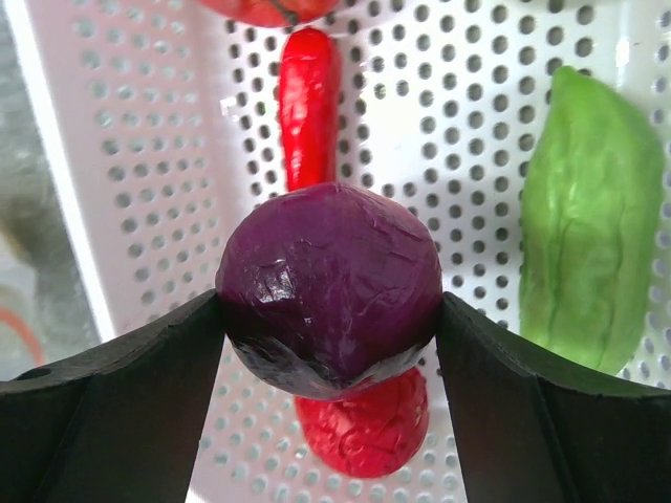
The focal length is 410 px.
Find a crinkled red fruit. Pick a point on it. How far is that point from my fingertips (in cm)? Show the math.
Where the fingertips would meet: at (328, 300), depth ~ 14.9 cm
Crinkled red fruit: at (367, 435), depth ~ 17.7 cm
Ahead = object depth - fingertip depth = 17.7 - 14.9 = 2.8 cm
Right of the fingertips ~ 1.6 cm
Down from the fingertips ~ 6.2 cm
Total distance = sqrt(ahead**2 + right**2 + down**2) = sqrt(2.8**2 + 1.6**2 + 6.2**2) = 7.0 cm
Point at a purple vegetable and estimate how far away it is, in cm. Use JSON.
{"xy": [329, 285], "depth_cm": 11.2}
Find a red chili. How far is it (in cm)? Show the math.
Pixel: (310, 65)
Edges: (279, 109), (337, 109)
Apparent size = 337 - 279 = 58 px
Real size ~ 2.6 cm
Distance = focal length * real size / apparent size = 410 * 2.6 / 58 = 18.4 cm
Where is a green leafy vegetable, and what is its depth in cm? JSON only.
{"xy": [592, 189], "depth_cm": 14.2}
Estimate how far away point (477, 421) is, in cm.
9.9
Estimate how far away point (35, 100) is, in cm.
15.5
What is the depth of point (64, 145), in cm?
15.8
